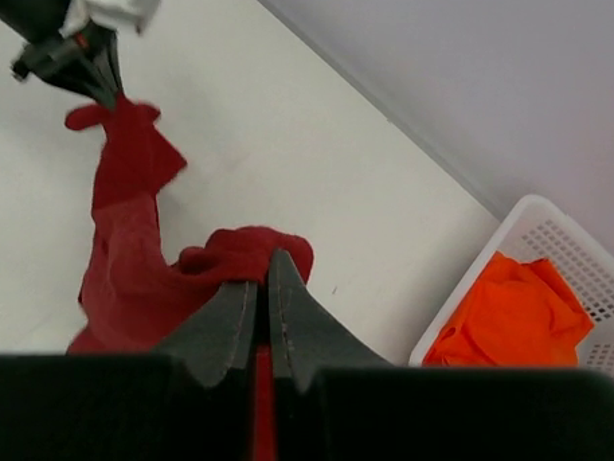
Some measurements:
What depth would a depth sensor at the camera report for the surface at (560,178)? The camera is 74.9 cm from the surface at (560,178).
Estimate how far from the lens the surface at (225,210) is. I'd estimate 68.2 cm.
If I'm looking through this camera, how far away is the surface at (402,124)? Depth: 84.2 cm.
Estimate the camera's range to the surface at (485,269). The depth is 69.5 cm.
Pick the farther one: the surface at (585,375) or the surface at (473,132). The surface at (473,132).
